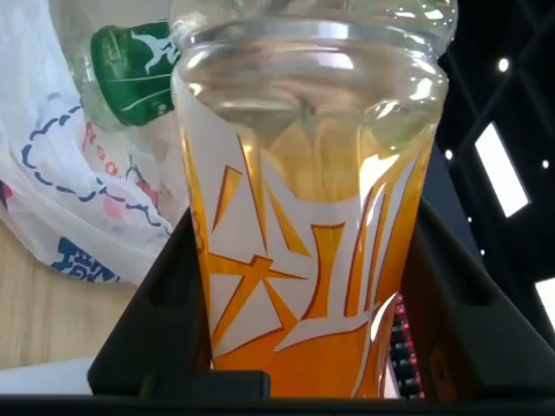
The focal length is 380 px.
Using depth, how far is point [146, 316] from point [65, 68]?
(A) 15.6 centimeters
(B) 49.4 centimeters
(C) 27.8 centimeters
A

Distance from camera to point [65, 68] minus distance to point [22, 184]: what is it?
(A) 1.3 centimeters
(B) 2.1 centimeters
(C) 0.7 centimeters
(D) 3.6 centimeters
D

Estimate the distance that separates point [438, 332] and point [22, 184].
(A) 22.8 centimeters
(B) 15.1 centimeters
B

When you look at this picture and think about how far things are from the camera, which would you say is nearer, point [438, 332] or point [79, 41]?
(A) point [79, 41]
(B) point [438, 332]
B

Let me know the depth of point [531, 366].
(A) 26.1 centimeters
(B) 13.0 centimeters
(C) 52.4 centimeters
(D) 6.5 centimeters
D

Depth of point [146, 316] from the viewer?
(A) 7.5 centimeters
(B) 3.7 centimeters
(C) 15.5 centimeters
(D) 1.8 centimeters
A

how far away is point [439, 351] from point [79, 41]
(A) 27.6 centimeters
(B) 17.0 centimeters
A

